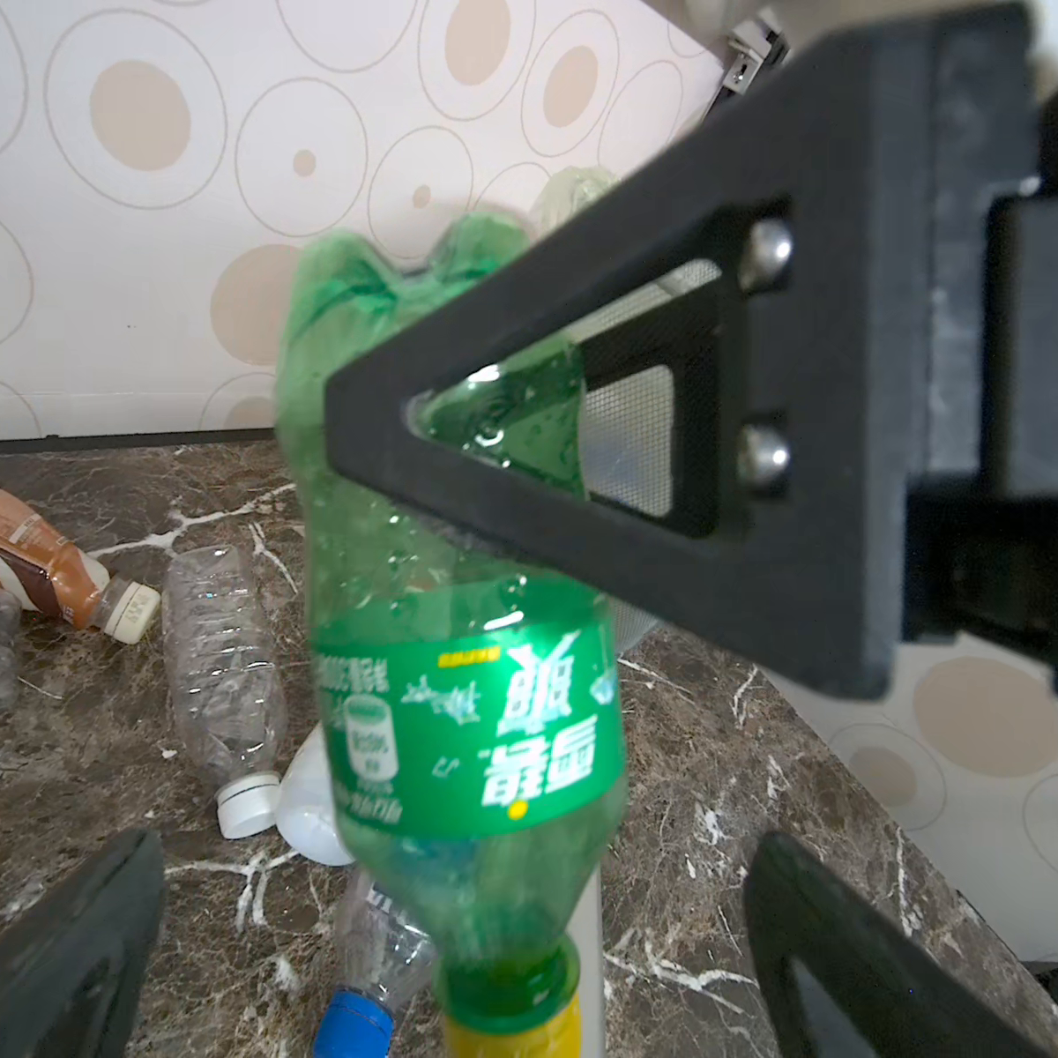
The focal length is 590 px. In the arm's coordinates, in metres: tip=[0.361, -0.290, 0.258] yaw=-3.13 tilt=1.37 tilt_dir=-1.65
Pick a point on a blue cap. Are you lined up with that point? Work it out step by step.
Blue cap: at (356, 1026)
Spot straight below the gripper: below the image
Offset right in the image ~ 0.046 m
Offset up in the image ~ 0.029 m
Image right, in the arm's axes = (cos(yaw), sin(yaw)) = (cos(-3.13), sin(-3.13)) = (-1.000, -0.012)
Image up, in the arm's axes = (-sin(yaw), cos(yaw)) = (0.012, -1.000)
Move = offset right * image right + offset up * image up = 0.046 * (-1.000, -0.012) + 0.029 * (0.012, -1.000) = (-0.046, -0.030) m
Target = tip + move = (0.361, -0.290) + (-0.046, -0.030) = (0.315, -0.320) m
Length of the move = sqrt((-0.046)**2 + (-0.030)**2) = 0.055 m
Lined up (within 0.02 m)? 0.055 >= 0.02, so no
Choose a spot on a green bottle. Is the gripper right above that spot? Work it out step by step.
Green bottle: at (486, 692)
Spot straight below the gripper: below the image
Offset right in the image ~ -0.001 m
Offset up in the image ~ 0.019 m
Image right, in the arm's axes = (cos(yaw), sin(yaw)) = (cos(-3.13), sin(-3.13)) = (-1.000, -0.012)
Image up, in the arm's axes = (-sin(yaw), cos(yaw)) = (0.012, -1.000)
Move = offset right * image right + offset up * image up = -0.001 * (-1.000, -0.012) + 0.019 * (0.012, -1.000) = (0.001, -0.019) m
Target = tip + move = (0.361, -0.290) + (0.001, -0.019) = (0.362, -0.309) m
Length of the move = sqrt(0.001**2 + (-0.019)**2) = 0.019 m
Lined up (within 0.02 m)? 0.019 < 0.02, so yes
